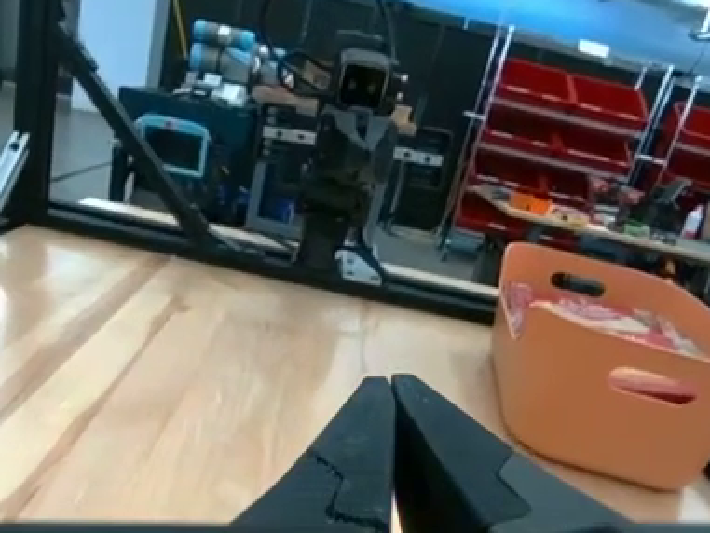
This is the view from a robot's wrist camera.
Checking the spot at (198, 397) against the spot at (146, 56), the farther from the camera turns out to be the spot at (146, 56).
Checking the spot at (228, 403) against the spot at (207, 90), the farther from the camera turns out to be the spot at (207, 90).
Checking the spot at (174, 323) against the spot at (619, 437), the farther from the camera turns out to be the spot at (174, 323).
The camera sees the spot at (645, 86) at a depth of four thousand three hundred fifty-seven millimetres.
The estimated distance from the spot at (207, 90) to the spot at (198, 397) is two thousand four hundred fifty-nine millimetres.
